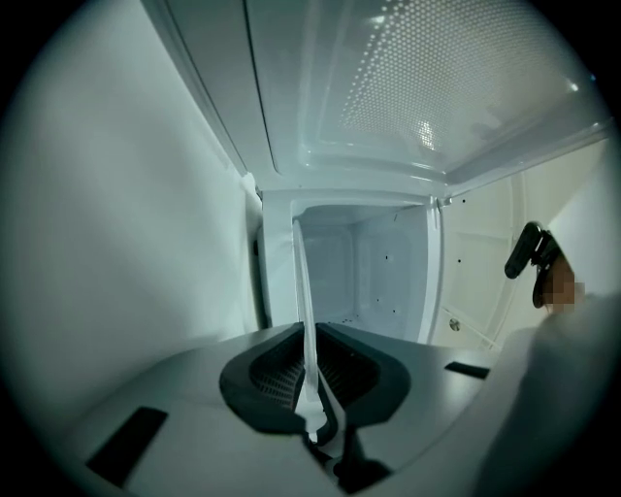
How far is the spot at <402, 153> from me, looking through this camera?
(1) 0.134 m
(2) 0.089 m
(2) 0.089 m
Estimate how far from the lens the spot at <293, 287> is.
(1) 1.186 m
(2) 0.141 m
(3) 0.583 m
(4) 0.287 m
(2) 0.141 m
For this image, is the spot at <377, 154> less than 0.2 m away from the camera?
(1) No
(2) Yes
(2) Yes
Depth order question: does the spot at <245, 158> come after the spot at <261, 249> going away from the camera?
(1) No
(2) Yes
(1) No
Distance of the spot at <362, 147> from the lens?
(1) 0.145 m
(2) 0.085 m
(2) 0.085 m
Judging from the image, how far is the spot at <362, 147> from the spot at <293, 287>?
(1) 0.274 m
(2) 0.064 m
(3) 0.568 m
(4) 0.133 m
(4) 0.133 m
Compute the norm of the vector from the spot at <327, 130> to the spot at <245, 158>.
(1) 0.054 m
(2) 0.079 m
(1) 0.054 m
